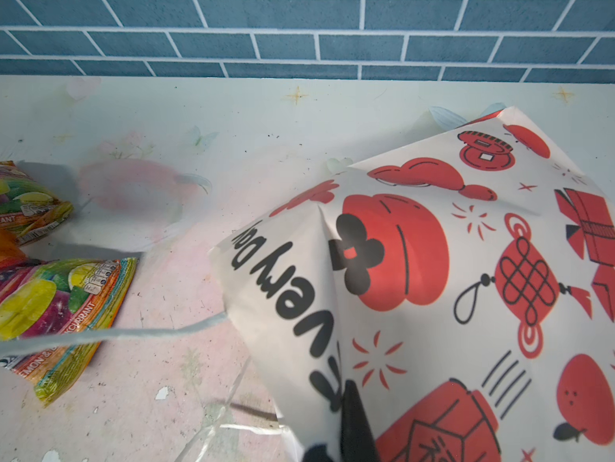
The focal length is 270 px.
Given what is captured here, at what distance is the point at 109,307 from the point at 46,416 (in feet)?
0.327

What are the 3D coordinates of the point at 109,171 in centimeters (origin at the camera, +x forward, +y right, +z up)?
(37.6, -25.0, 7.0)

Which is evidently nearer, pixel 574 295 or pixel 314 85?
pixel 574 295

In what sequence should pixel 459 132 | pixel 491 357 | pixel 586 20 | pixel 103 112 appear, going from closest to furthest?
pixel 491 357
pixel 459 132
pixel 586 20
pixel 103 112

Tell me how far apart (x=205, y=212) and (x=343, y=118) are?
0.698 ft

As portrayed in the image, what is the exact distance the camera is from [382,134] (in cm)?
35.0

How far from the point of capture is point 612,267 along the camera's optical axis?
13.6cm

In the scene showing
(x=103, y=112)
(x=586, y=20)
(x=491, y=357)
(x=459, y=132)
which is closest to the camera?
(x=491, y=357)

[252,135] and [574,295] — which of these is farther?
[252,135]

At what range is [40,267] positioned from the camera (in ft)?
0.888

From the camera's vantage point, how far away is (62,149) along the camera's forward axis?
39.7cm

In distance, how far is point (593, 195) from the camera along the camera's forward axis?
0.166 metres

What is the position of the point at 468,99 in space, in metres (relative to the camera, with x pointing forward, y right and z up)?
(0.354, 0.226, 0.171)

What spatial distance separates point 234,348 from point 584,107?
52.4cm

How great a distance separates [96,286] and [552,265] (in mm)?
359

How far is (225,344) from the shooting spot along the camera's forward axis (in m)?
0.267

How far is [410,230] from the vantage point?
11.1 cm

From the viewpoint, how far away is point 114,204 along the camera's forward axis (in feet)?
1.157

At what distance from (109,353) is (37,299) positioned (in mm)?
73

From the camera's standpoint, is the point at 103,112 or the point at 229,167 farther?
the point at 103,112

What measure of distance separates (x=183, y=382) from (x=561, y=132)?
51.7 cm

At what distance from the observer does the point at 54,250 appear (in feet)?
1.095

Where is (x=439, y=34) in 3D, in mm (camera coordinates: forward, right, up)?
(349, 179, 246)
